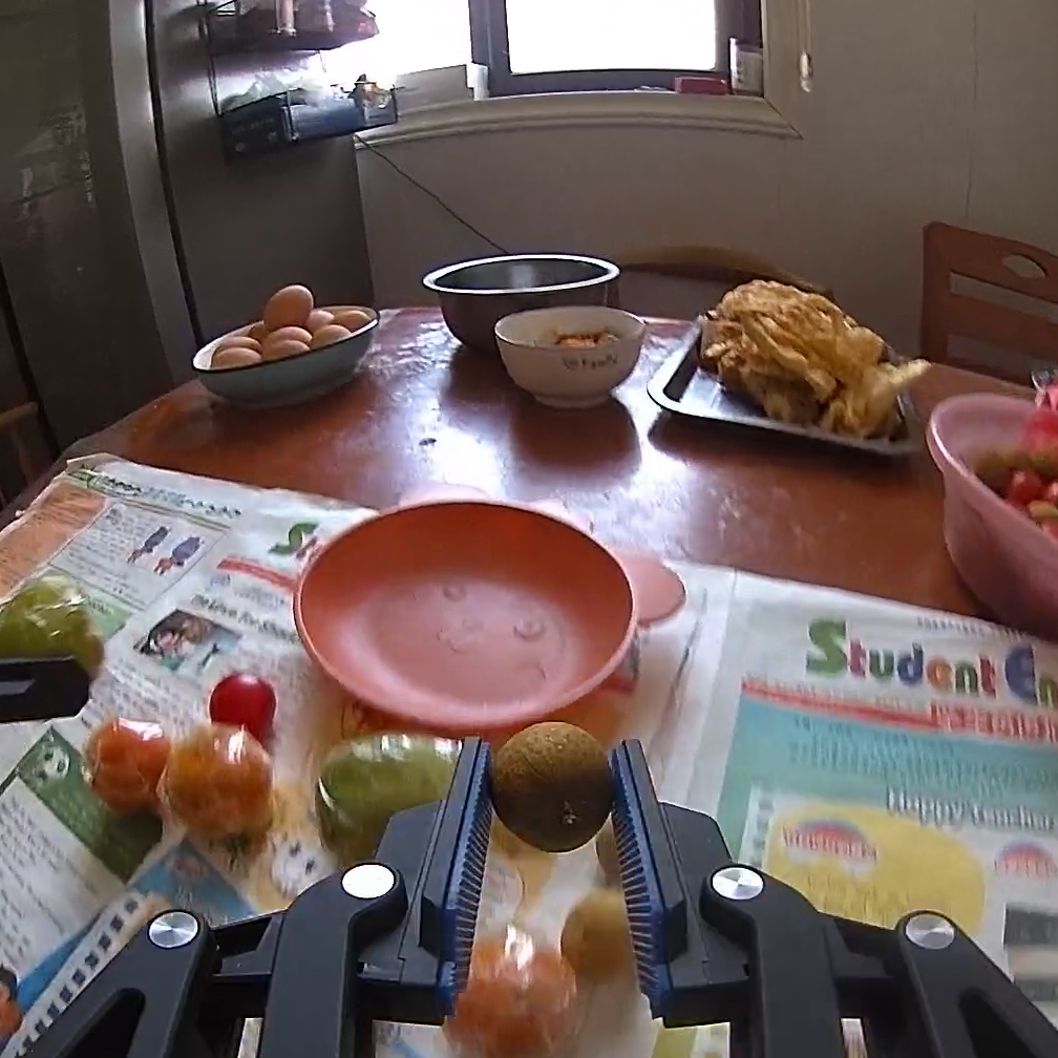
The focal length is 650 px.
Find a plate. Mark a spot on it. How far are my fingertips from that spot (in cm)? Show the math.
Where the fingertips would meet: at (555, 779), depth ~ 12.9 cm
Plate: at (468, 628), depth ~ 28.8 cm
Ahead = object depth - fingertip depth = 28.8 - 12.9 = 15.9 cm
Right of the fingertips ~ -3.7 cm
Down from the fingertips ~ -2.5 cm
Total distance = sqrt(ahead**2 + right**2 + down**2) = sqrt(15.9**2 + (-3.7)**2 + (-2.5)**2) = 16.5 cm
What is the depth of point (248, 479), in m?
0.420
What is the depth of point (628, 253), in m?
1.149
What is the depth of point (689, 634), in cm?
28.1
